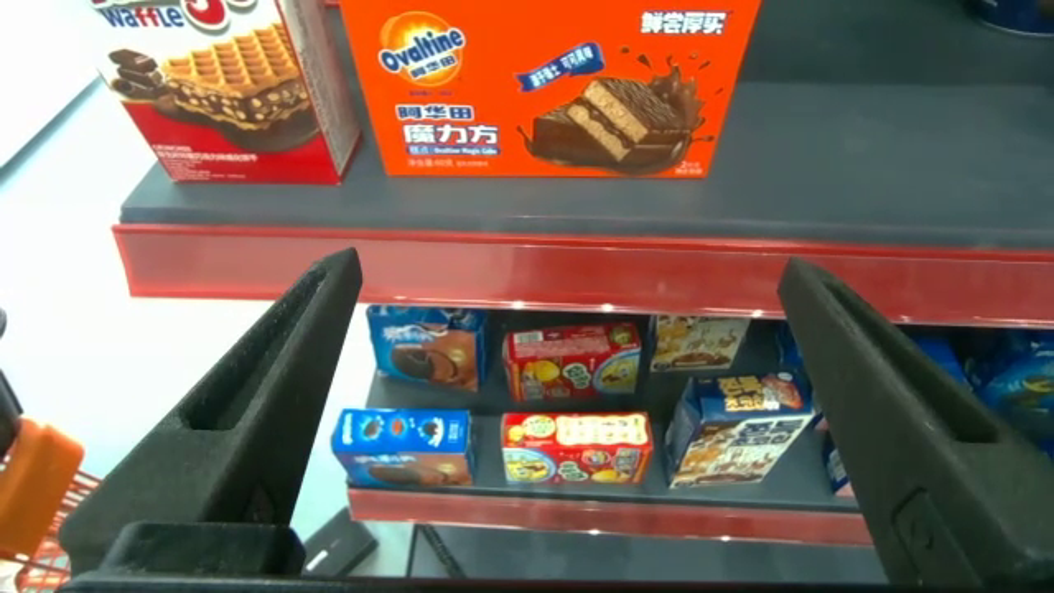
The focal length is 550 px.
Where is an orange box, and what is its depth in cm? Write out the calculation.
Pixel: (544, 88)
Endpoints: (364, 88), (732, 88)
Span in pixels = 732 − 364 = 368 px
Real span ≈ 16.7 cm
Distance = focal length × real span ÷ span in pixels = 550 × 16.7 ÷ 368 = 25.0 cm
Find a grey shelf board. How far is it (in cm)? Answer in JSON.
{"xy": [886, 147], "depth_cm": 30.9}
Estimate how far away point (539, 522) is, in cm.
56.4
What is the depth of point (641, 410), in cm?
59.8
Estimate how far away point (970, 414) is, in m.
0.08
